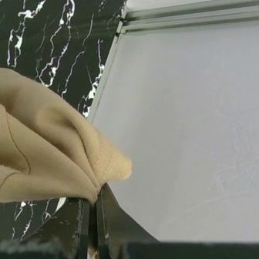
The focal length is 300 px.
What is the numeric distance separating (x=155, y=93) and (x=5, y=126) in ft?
1.335

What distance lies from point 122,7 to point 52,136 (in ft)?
1.486

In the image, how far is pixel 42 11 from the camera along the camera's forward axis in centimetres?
40.0

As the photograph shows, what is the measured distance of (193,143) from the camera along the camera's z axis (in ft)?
1.493

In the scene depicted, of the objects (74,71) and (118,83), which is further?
(118,83)

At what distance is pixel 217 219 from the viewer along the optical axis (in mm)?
403

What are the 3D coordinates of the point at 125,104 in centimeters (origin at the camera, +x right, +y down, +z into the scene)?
(-0.9, -4.4, 54.4)

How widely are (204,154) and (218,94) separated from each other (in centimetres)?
9.1

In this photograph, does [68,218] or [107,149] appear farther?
[107,149]

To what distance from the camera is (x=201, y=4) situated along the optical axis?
1.637 ft

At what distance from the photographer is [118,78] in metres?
0.568

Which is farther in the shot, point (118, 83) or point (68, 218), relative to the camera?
point (118, 83)

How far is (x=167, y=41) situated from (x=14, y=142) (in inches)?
17.96

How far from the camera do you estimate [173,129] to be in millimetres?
480

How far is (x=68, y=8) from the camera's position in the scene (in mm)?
436

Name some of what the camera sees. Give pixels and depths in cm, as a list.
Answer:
- side wall (217, 150): 43.3 cm

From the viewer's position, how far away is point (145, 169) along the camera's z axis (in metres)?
0.481

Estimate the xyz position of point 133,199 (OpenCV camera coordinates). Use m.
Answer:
(0.006, 0.110, 0.475)
